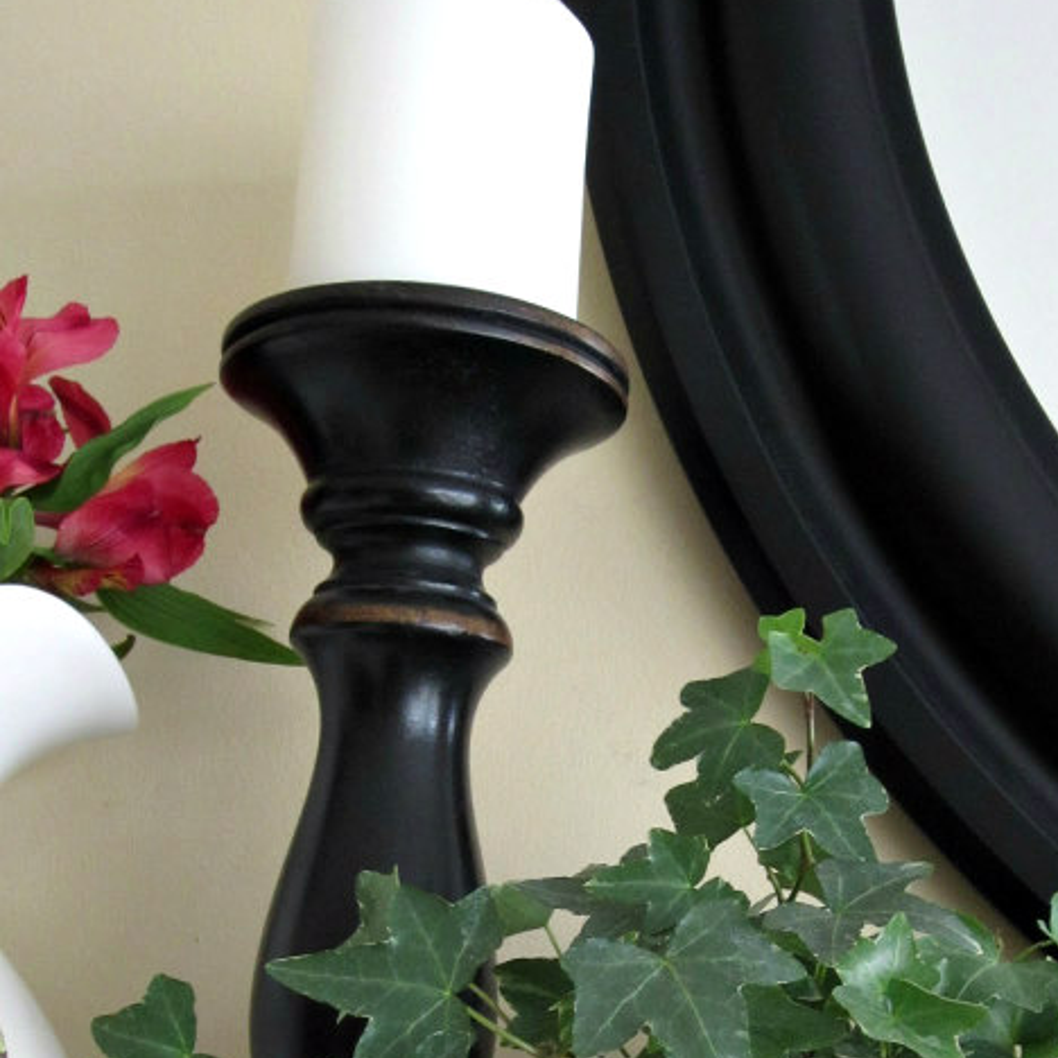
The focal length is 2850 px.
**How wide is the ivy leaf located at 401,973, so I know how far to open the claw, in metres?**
approx. 0.043 metres

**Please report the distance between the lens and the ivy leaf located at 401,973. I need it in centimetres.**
approx. 63.1 centimetres

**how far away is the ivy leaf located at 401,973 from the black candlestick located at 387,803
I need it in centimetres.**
approx. 8.8 centimetres

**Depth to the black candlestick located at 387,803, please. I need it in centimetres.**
approx. 70.9 centimetres

